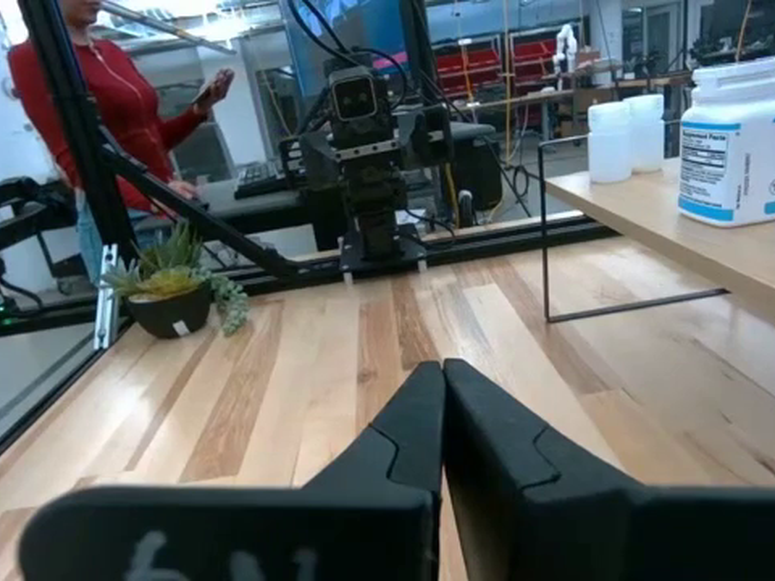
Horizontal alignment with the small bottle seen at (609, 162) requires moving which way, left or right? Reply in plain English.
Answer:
The small bottle seen at (609, 162)? right.
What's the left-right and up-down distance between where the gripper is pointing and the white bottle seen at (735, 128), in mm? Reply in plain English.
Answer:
The move is 168 millimetres to the right and 42 millimetres up.
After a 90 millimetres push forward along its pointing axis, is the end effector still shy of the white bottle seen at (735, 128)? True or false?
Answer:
true
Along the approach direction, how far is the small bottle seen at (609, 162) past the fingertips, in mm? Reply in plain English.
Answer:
Around 345 millimetres forward.
